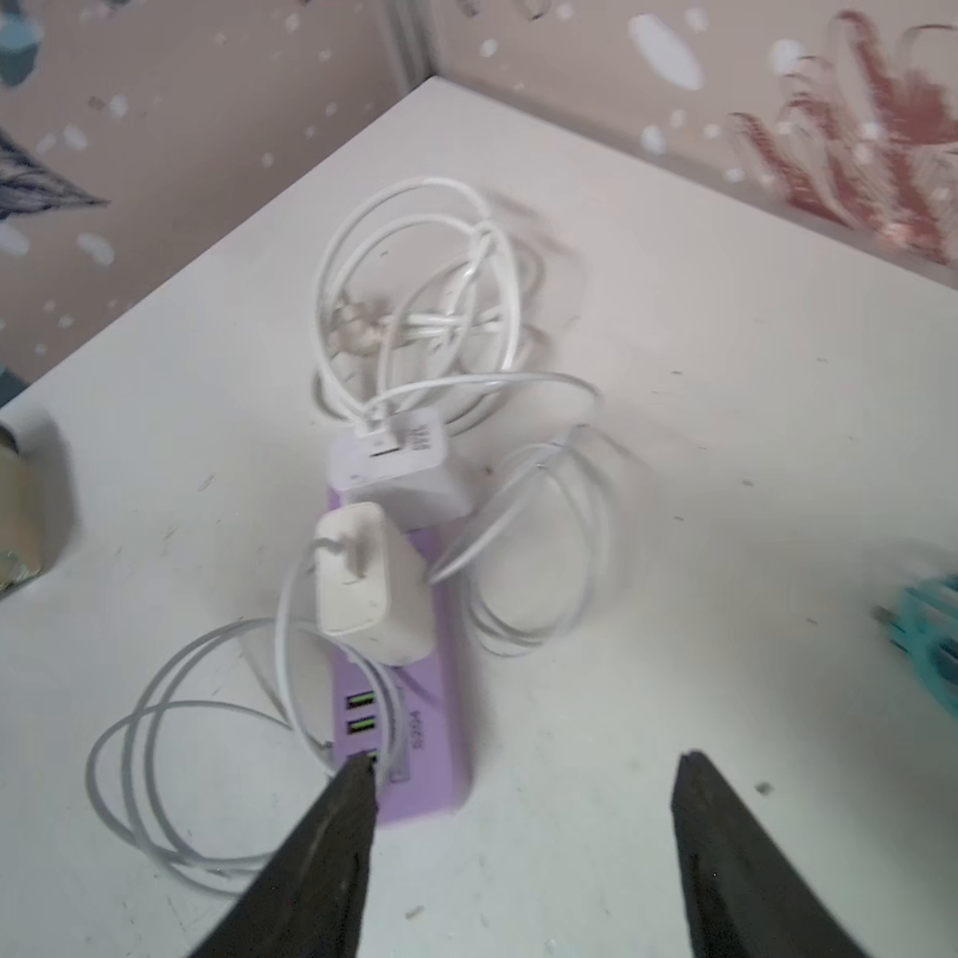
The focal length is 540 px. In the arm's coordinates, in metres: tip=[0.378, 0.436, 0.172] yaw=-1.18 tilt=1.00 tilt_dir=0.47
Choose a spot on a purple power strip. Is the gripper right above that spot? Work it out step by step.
Purple power strip: at (426, 783)
Where the gripper would land: (572, 801)
Gap right in the image ~ -0.056 m
Gap up in the image ~ 0.005 m
Image right, in the arm's axes = (cos(yaw), sin(yaw)) = (cos(-1.18), sin(-1.18)) = (0.381, -0.925)
Image up, in the arm's axes = (-sin(yaw), cos(yaw)) = (0.925, 0.381)
Move = gap right * image right + gap up * image up = -0.056 * (0.381, -0.925) + 0.005 * (0.925, 0.381) = (-0.017, 0.054) m
New position = tip + move = (0.378, 0.436) + (-0.017, 0.054) = (0.361, 0.490) m
Length of the move = sqrt((-0.017)**2 + 0.054**2) = 0.057 m
Lined up (within 0.02 m)? 0.057 >= 0.02, so no
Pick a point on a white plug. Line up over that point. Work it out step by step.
White plug: at (373, 590)
Where the gripper would land: (572, 801)
Gap right in the image ~ -0.064 m
Gap up in the image ~ 0.059 m
Image right, in the arm's axes = (cos(yaw), sin(yaw)) = (cos(-1.18), sin(-1.18)) = (0.381, -0.925)
Image up, in the arm's axes = (-sin(yaw), cos(yaw)) = (0.925, 0.381)
Move = gap right * image right + gap up * image up = -0.064 * (0.381, -0.925) + 0.059 * (0.925, 0.381) = (0.030, 0.082) m
New position = tip + move = (0.378, 0.436) + (0.030, 0.082) = (0.408, 0.518) m
Length of the move = sqrt(0.030**2 + 0.082**2) = 0.087 m
Already lined up (within 0.02 m)? 0.087 >= 0.02, so no
